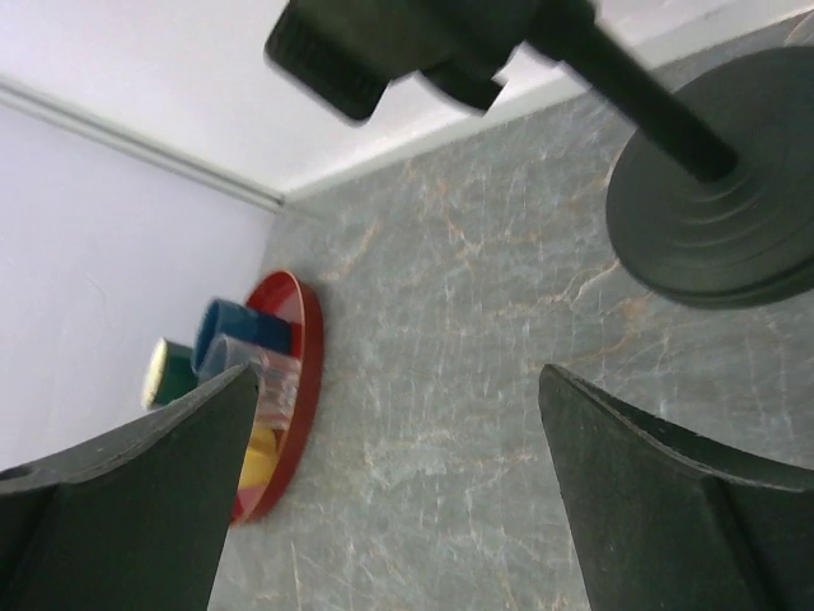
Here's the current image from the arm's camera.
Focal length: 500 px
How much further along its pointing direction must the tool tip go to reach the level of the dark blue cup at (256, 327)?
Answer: 25.3 cm along the approach axis.
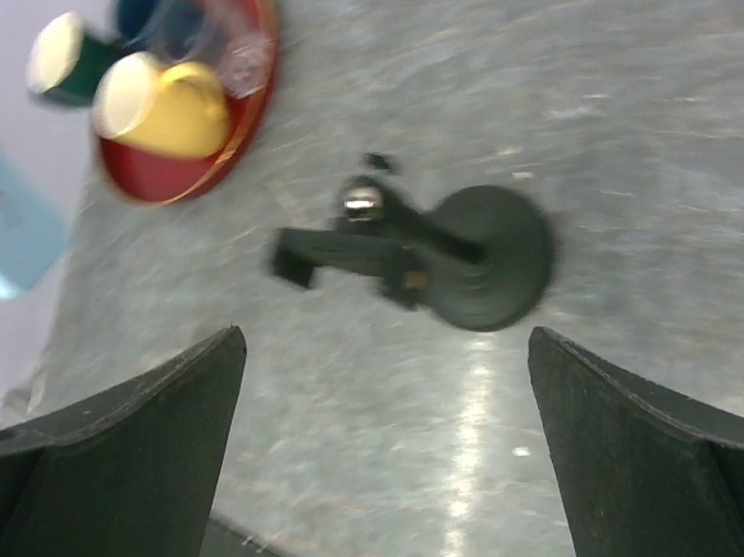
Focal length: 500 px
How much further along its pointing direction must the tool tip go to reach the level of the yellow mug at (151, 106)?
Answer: 32.9 cm along the approach axis.
